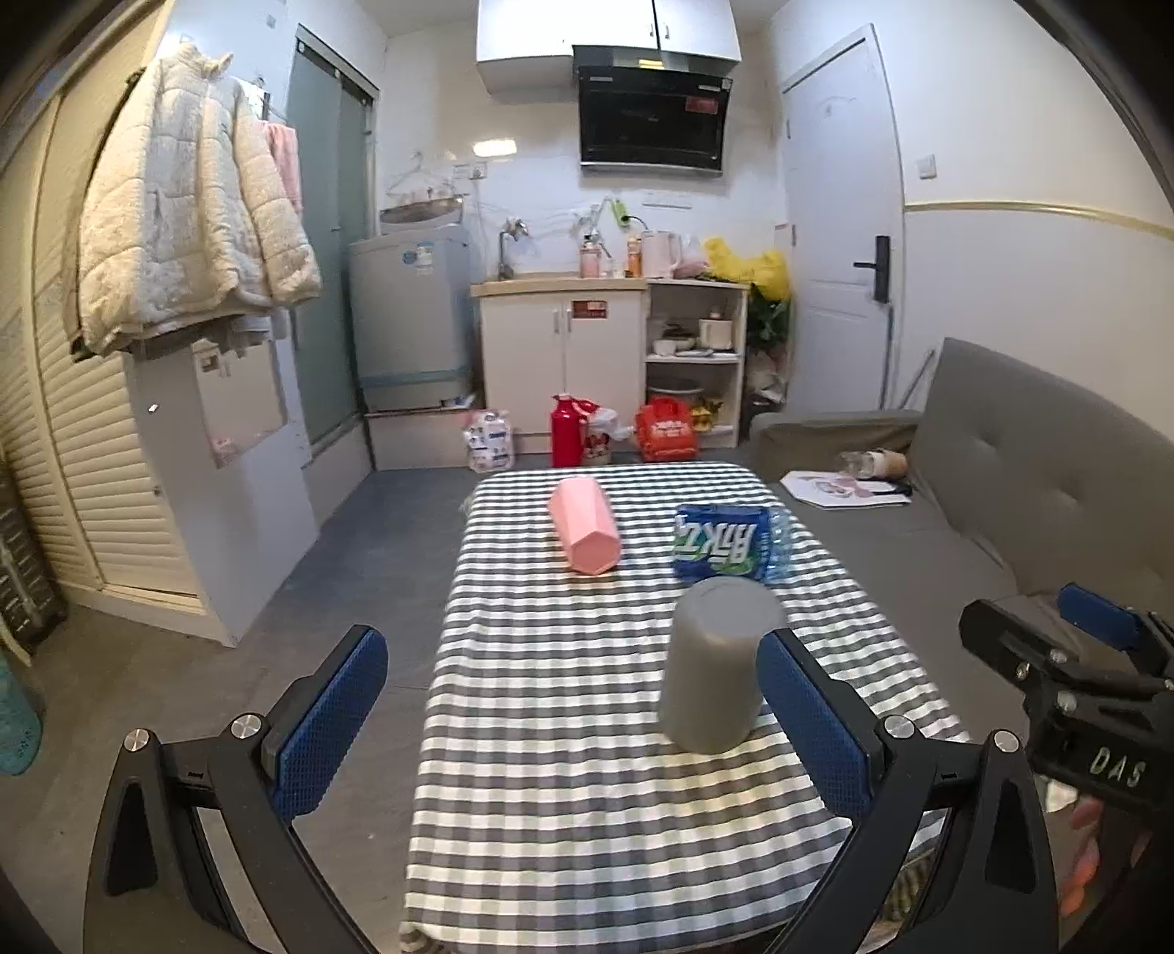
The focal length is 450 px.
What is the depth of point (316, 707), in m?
0.070
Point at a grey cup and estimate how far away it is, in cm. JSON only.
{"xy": [709, 664], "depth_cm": 22.1}
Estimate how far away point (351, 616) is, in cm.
112.0
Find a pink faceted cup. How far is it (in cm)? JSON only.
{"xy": [585, 533], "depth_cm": 41.1}
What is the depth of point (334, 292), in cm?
160.5
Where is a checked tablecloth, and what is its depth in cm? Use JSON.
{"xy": [573, 843], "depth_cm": 20.2}
